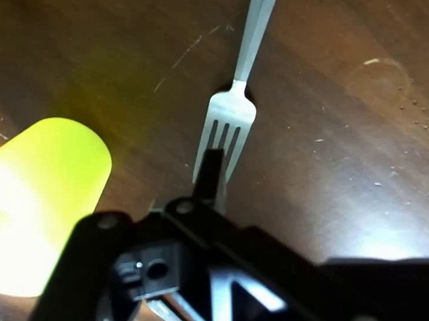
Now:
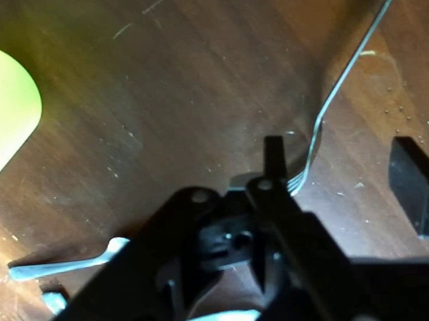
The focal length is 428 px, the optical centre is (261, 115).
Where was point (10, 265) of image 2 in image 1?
hidden
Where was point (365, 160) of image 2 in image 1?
[393, 152]
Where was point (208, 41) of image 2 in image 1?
[230, 79]
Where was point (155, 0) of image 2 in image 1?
[179, 55]
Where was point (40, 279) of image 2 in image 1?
hidden
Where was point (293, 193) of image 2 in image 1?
[335, 190]
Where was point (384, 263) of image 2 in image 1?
on the gripper
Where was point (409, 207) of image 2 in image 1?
on the gripper
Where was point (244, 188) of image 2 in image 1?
on the gripper
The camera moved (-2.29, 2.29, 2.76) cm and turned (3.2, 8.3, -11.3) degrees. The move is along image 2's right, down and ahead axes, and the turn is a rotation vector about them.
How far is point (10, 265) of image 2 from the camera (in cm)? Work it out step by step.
In image 1: hidden, so can't triangulate
Depth by eye ≈ 31.4 cm
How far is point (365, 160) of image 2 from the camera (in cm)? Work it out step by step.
In image 1: (393, 152)
Lens distortion: small
Corrected for the turn = (393, 152) rotated by (-3.2, -8.3, 11.3) degrees = (317, 193)
Disparity in x = 317 - 365 = -48 px
Pixels from centre = 317 - 261 = 56 px
Depth = (focal length · move right - pixels from centre · move ahead) / disparity = (428 · (-2.29) - 56 · 2.76) / (-48) = (-980.12 - 154.56) / (-48) = -1134.68 / (-48) = 23.6 cm
